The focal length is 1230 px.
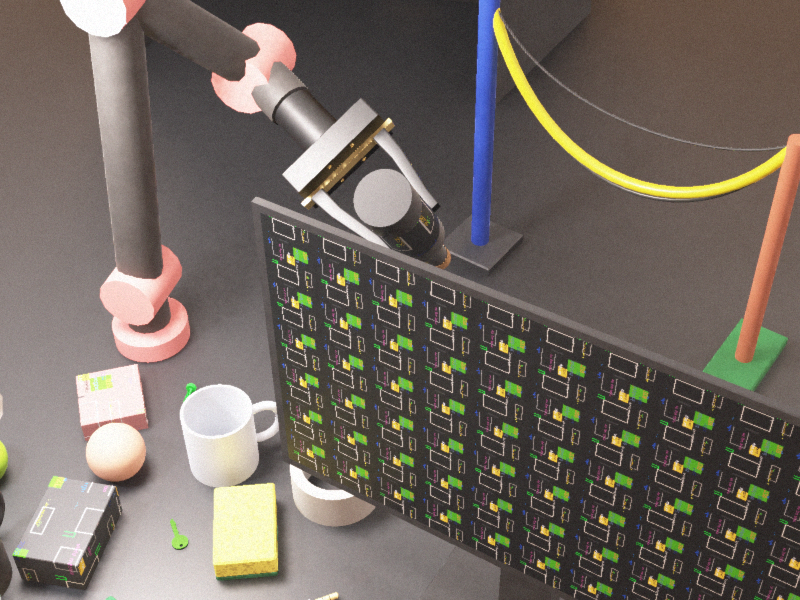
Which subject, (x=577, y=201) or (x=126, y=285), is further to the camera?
(x=577, y=201)

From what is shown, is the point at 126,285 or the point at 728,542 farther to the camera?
the point at 126,285

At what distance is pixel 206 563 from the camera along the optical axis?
1.331m

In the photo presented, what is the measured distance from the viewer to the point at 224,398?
1.417 meters

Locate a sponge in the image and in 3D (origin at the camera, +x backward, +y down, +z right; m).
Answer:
(245, 532), at (-1.321, 0.250, -0.166)

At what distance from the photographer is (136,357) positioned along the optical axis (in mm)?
1545

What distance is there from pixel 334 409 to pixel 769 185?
35.97 inches

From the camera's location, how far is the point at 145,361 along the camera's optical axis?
1.547m

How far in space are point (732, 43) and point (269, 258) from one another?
1276 mm

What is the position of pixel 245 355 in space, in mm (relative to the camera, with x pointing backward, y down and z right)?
(-1560, 71, -196)

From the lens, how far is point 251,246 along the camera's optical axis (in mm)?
1715

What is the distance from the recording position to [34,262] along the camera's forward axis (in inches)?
66.79

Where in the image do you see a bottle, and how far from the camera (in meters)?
(401, 217), 1.200 meters

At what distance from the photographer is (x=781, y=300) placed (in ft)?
5.316

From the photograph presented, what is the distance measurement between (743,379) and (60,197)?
3.274 ft

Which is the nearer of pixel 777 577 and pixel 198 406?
pixel 777 577

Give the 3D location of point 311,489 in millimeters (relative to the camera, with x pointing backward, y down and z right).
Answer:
(-1342, 207, -97)

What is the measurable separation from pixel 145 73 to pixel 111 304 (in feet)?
1.085

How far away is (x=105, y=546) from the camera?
134.6cm
